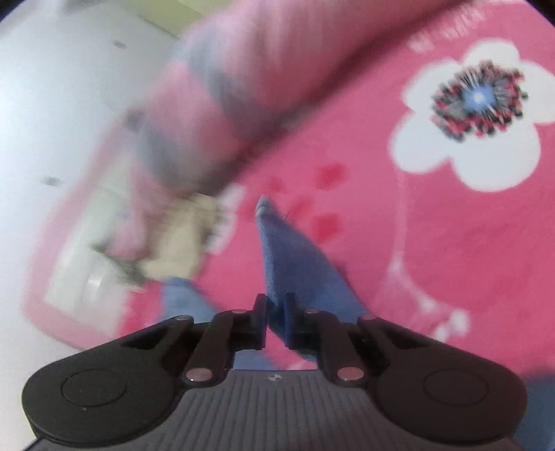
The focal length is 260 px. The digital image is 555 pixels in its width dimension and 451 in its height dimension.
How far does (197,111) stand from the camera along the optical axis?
0.48 m

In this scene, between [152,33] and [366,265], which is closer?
[366,265]

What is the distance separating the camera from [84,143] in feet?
3.45

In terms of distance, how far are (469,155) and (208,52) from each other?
0.50 metres

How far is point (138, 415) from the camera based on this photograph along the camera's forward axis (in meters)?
0.04

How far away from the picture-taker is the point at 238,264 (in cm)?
43.5

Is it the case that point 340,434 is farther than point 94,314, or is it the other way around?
point 94,314

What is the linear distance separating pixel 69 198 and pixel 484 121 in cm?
144.5

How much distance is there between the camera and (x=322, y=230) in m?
0.31

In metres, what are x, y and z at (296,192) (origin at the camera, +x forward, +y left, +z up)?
(0.399, -0.030, 0.071)

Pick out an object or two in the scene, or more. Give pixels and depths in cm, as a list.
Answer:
- pink-and-grey sleeve [225,104]: 46.8 cm

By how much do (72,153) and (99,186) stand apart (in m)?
0.28

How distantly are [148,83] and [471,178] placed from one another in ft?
6.11

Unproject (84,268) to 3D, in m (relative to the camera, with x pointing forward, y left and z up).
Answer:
(0.919, 0.862, -0.135)

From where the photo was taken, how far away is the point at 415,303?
17.3 centimetres

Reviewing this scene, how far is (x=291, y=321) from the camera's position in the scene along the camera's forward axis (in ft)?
0.32

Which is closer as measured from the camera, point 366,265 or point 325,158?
point 366,265

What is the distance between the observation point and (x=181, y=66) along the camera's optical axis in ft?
1.46
